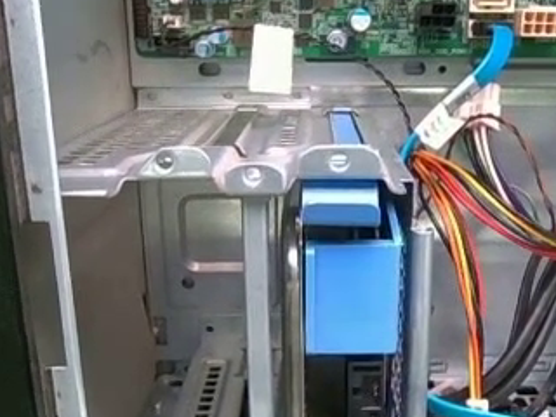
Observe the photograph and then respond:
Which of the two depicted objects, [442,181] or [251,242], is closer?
[251,242]

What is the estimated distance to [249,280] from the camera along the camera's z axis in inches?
6.25

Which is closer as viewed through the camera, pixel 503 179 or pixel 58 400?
pixel 58 400

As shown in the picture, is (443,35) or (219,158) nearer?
(219,158)

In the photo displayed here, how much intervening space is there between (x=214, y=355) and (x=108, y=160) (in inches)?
6.82

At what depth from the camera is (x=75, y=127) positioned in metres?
0.22

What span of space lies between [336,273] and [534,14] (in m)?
0.16

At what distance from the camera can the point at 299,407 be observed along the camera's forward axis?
167 millimetres

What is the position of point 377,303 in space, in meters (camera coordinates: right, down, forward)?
(0.023, 0.021, 0.153)

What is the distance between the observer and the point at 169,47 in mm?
280

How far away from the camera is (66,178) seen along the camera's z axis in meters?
0.15

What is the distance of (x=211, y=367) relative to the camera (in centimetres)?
31.2

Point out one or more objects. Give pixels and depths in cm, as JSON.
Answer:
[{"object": "disk", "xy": [350, 292], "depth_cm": 15.3}]

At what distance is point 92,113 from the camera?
0.793 ft

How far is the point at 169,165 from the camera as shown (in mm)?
147

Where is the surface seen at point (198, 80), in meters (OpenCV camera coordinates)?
(-0.032, -0.053, 0.291)

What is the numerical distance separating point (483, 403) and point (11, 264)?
0.17 metres

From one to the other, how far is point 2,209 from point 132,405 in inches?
6.08
